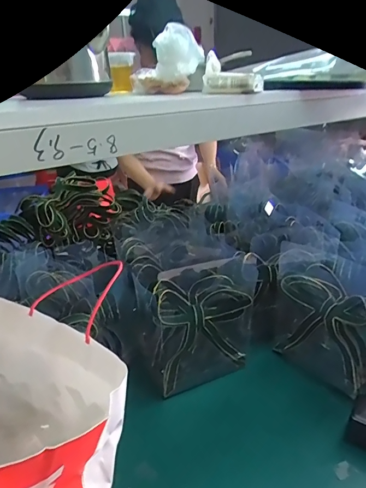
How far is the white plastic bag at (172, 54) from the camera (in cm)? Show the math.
Opposite edges: (130, 77), (200, 77)
Physical size ≈ 10.4 cm
Apparent size = 200 − 130 = 70 px
Focal length ≈ 370 px
Depth = focal length × physical size ÷ apparent size = 370 × 10.4 ÷ 70 = 55.0 cm
